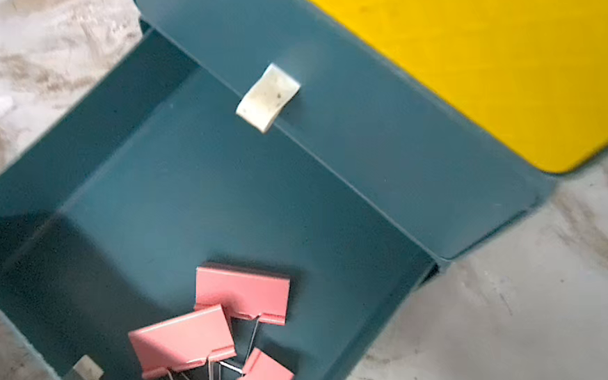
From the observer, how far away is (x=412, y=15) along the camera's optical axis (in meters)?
0.119

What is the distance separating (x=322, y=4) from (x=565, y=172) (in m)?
0.076

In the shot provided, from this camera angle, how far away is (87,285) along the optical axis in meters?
0.255

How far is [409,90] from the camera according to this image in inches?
5.48

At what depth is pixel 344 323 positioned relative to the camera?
0.849 ft

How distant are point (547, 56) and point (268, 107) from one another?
0.313 feet

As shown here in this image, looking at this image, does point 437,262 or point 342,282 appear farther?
point 342,282

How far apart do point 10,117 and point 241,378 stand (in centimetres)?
21.6

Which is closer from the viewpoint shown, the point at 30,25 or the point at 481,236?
the point at 481,236

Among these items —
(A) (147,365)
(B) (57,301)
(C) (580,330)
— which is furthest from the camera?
(C) (580,330)

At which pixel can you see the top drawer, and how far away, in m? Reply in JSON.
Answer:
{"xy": [540, 7], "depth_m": 0.097}

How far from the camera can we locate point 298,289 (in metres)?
0.266

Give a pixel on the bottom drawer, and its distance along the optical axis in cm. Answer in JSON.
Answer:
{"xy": [150, 188], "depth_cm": 28.0}

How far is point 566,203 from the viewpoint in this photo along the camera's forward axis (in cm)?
30.8

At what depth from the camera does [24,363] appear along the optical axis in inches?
9.33

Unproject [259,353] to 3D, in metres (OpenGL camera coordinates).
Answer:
(-0.024, -0.081, -0.238)

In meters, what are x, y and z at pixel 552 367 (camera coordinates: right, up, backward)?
(0.137, -0.093, -0.268)

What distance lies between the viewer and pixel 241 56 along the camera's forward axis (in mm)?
195
